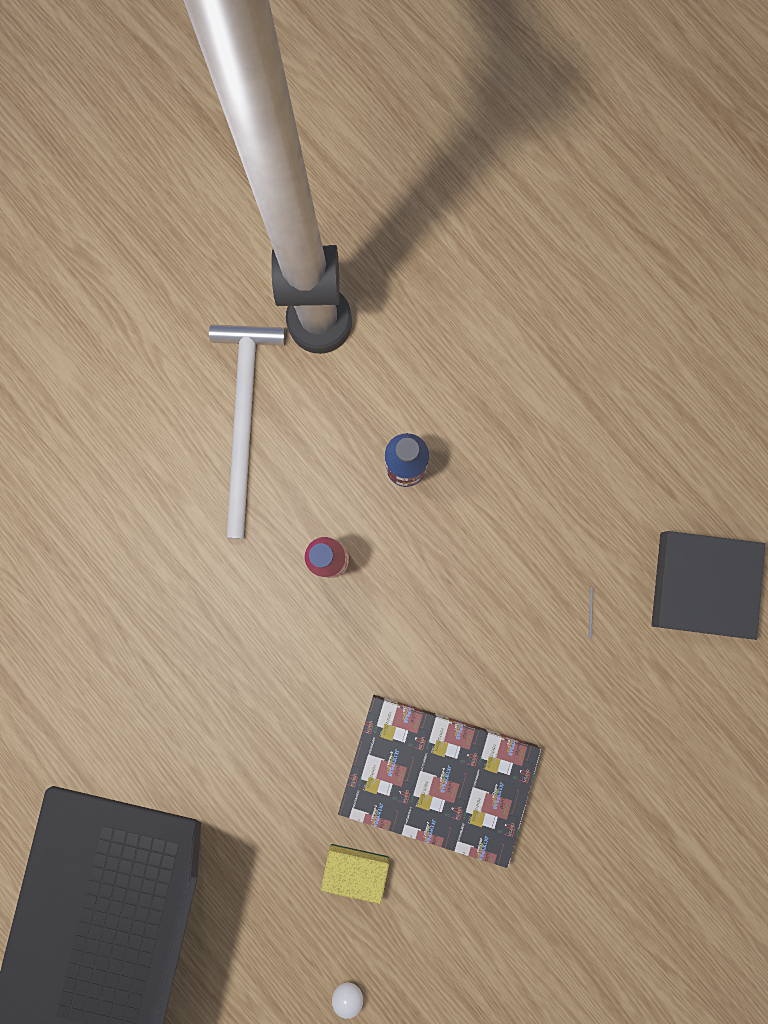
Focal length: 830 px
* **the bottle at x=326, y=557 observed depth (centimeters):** 104.8
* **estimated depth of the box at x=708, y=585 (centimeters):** 116.9
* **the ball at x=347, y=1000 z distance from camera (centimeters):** 112.2
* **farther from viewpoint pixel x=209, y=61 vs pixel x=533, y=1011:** pixel x=533, y=1011
